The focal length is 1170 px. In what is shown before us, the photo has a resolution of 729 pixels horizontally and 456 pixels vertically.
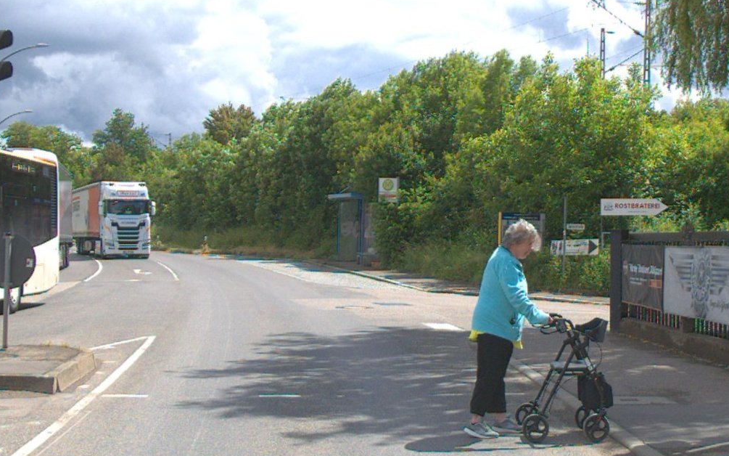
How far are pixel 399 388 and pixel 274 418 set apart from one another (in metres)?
2.09

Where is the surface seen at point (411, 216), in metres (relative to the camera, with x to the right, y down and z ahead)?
(1.83, -0.45, 45.13)

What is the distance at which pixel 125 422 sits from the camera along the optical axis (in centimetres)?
921

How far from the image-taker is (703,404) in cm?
982

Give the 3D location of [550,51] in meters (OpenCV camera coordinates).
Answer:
(5.66, -5.11, 35.47)

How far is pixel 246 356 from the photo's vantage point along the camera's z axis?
1408 cm

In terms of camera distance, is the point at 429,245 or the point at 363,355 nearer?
the point at 363,355

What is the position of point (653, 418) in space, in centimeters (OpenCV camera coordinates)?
(225, 141, 911)

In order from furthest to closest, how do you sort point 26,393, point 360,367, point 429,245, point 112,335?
point 429,245 > point 112,335 > point 360,367 > point 26,393

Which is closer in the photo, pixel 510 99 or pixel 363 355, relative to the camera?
pixel 363 355

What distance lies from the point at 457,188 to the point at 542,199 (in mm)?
5552

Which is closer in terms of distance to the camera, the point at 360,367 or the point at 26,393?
the point at 26,393

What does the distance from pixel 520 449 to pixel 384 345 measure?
7.14 meters

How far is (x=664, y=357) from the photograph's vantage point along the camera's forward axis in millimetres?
13262

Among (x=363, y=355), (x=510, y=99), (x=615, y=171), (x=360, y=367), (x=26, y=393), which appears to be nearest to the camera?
(x=26, y=393)

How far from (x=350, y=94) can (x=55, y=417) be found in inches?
2144

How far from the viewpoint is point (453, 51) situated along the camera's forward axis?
5157cm

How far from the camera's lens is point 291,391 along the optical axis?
11074mm

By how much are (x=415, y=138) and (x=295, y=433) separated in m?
38.4

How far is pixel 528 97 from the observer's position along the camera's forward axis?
35.5 m

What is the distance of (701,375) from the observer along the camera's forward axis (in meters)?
11.5

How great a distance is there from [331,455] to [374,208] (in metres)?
38.9

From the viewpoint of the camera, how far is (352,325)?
18.6 m
